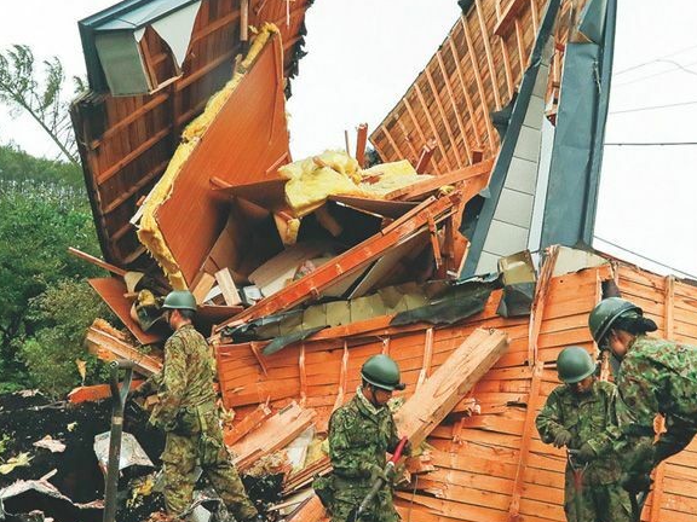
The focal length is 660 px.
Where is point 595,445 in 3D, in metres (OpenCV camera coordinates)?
(1.62, 1.22, 4.53)

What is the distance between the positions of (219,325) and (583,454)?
5178 millimetres

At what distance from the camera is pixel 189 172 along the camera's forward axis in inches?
329

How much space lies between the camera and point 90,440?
759cm

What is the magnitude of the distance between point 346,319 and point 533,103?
3.94 metres

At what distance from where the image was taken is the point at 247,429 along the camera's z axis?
7493mm

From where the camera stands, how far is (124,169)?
885 centimetres

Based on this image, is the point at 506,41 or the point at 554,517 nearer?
the point at 554,517

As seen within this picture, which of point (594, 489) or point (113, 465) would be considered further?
point (594, 489)

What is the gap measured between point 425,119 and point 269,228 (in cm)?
500

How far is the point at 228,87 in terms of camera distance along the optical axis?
9111 millimetres

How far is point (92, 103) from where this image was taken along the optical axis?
736 centimetres

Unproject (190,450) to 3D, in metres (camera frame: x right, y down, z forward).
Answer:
(-1.40, 1.66, 5.65)

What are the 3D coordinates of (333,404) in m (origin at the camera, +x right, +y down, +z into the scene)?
(-0.18, 1.54, 7.07)

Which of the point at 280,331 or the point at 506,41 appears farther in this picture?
the point at 506,41

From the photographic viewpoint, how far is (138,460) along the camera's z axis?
6880 mm

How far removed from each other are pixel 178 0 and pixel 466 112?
6.05m

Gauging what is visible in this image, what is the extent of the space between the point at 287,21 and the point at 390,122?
460 cm

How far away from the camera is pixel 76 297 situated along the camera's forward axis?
1049 cm

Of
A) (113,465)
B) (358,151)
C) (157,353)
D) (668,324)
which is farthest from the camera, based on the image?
(358,151)

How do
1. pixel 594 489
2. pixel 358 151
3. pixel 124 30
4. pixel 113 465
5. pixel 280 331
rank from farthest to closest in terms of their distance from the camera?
pixel 358 151 > pixel 280 331 > pixel 124 30 > pixel 594 489 > pixel 113 465

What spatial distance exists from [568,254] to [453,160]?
622 centimetres

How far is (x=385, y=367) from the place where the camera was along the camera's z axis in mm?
4944
